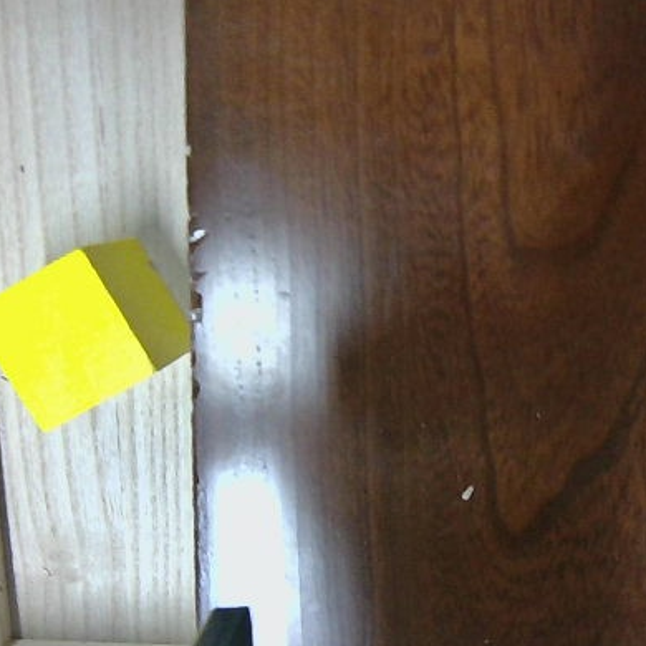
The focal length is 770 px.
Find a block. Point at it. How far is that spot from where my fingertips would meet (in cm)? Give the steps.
Where the fingertips would meet: pixel (481, 621), depth ≈ 16.0 cm
Block: pixel (91, 325), depth ≈ 26.4 cm
Forward = object depth − fingertip depth = 26.4 − 16.0 = 10.4 cm
Right of the fingertips ≈ -12.6 cm
Down from the fingertips ≈ -6.5 cm
Total distance = √(forward² + right² + down²) = √(10.4² + (-12.6)² + (-6.5)²) = 17.6 cm
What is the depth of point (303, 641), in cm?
24.6
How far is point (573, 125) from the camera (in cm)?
21.4
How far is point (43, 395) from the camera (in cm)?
27.0
